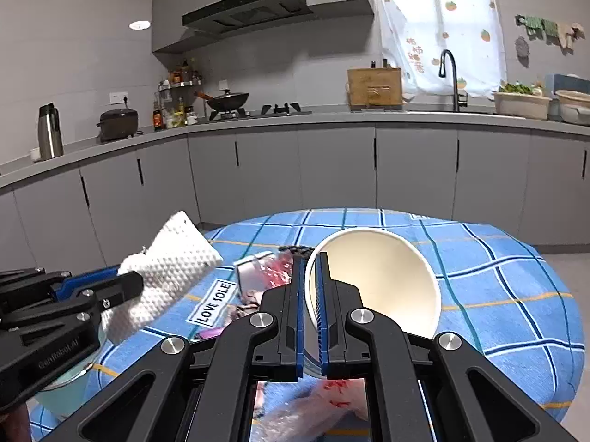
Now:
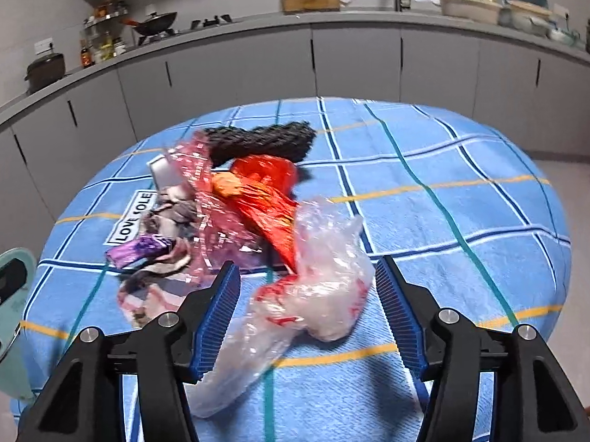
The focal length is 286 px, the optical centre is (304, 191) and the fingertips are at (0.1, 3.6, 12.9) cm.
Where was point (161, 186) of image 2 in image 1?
[247, 288]
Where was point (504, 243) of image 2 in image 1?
[516, 355]
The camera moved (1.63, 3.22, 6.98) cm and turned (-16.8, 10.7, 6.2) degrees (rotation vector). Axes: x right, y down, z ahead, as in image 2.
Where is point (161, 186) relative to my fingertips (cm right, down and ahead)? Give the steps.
Same point in image 1: (247, 288)
Lens distortion: too large to triangulate
Depth ≈ 26.4 cm
Right of the camera ≈ -14.5 cm
Down from the camera ≈ -0.4 cm
Offset = (right, down, depth) - fingertips = (-14.5, -0.4, 26.4) - (0.1, 3.6, 12.9) = (-14.6, -4.0, 13.5) cm
Is that point where the fingertips would close? no
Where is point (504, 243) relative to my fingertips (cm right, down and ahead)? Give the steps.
Same point in image 1: (516, 355)
Lens distortion: too large to triangulate
Depth ≈ 18.9 cm
Right of the camera ≈ 16.5 cm
Down from the camera ≈ 4.3 cm
Offset = (right, down, depth) - fingertips = (16.5, 4.3, 18.9) - (0.1, 3.6, 12.9) = (16.4, 0.7, 6.0) cm
Is that point where the fingertips would close? no
